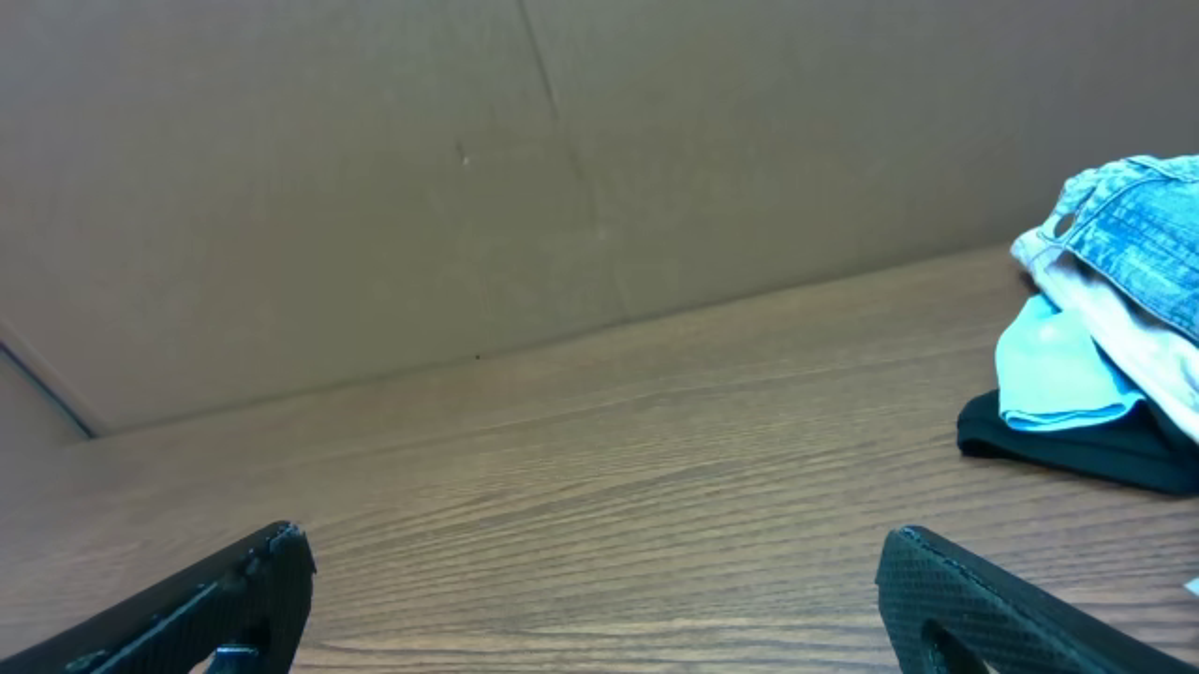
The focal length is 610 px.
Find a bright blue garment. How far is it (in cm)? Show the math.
Position in the image: (1063, 390)
Endpoints: (1003, 416), (1095, 342)
Apparent span = √((1095 − 1003)² + (416 − 342)²) = 118 px
True span ≈ 6.7 cm
Depth = focal length × true span ÷ apparent span = 610 × 6.7 ÷ 118 = 34.6 cm
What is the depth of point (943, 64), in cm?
49.6
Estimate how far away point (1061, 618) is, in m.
0.06
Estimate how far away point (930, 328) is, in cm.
46.7
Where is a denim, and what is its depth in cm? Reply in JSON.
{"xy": [1130, 199], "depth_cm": 35.2}
